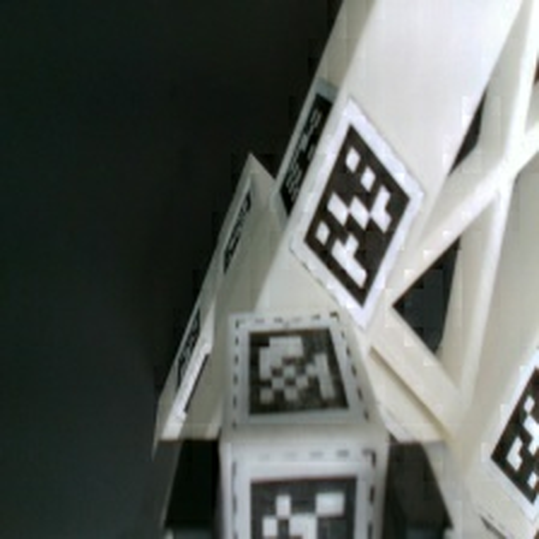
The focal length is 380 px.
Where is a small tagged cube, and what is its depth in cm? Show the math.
Position in the image: (304, 441)
Edge pixels: (224, 427), (381, 427)
Span in pixels = 381 - 224 = 157 px
Actual span ≈ 2.6 cm
Distance = focal length · actual span / span in pixels = 380 · 2.6 / 157 = 6.3 cm
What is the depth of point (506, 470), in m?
0.110
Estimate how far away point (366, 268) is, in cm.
9.4
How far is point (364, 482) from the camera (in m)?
0.064
